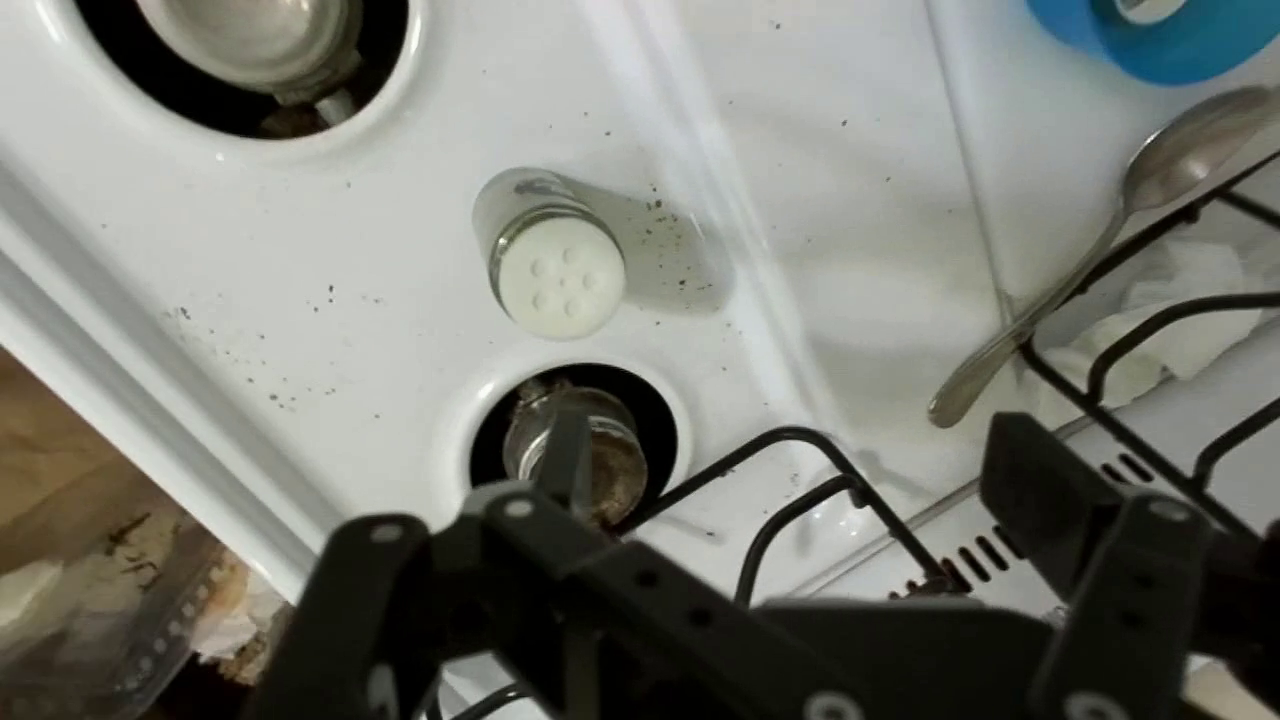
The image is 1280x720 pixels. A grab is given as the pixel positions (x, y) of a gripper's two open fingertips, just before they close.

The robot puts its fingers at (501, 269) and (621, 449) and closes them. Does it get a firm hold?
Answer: No

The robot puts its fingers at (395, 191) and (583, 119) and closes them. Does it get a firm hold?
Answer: No

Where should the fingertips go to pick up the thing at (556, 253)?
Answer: [[464, 300], [628, 211]]

